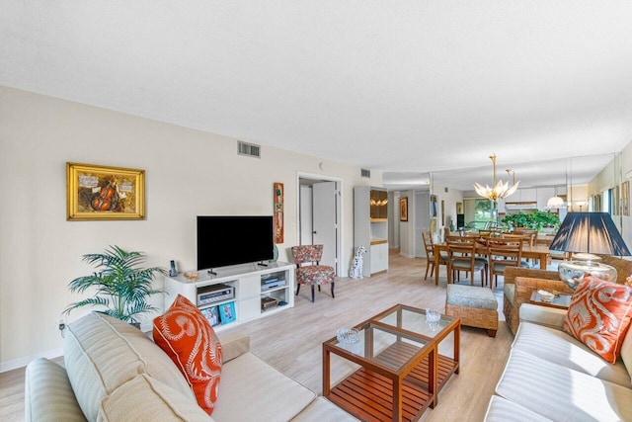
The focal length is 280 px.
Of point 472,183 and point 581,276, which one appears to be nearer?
point 581,276

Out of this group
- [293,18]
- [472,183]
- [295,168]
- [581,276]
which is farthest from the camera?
[472,183]

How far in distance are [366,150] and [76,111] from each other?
3695 millimetres

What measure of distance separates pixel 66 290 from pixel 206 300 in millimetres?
1263

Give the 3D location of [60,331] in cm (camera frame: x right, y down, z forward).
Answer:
(-235, 111, 259)

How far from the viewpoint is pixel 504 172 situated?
598 cm

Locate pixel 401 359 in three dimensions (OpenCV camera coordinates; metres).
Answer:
(0.61, 1.05, 2.00)

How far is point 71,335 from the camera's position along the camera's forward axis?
1158 mm

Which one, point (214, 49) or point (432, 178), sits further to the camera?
point (432, 178)

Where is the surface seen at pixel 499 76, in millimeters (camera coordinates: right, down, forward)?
(1424, -1044, 2188)

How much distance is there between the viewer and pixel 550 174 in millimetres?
5766

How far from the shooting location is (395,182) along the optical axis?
8.03 metres

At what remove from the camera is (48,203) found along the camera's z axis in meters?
2.55

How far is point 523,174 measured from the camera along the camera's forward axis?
6027 mm

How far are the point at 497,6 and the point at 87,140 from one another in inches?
136

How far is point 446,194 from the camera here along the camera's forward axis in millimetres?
7387

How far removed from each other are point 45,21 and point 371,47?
1899 mm

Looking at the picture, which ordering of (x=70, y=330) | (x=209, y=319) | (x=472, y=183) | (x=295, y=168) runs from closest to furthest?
(x=70, y=330) < (x=209, y=319) < (x=295, y=168) < (x=472, y=183)

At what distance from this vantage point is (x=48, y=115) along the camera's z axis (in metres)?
2.56

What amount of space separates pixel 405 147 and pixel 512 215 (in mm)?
3500

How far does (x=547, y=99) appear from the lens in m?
2.61

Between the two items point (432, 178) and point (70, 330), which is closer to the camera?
point (70, 330)

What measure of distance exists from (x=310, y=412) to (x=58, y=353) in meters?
2.73
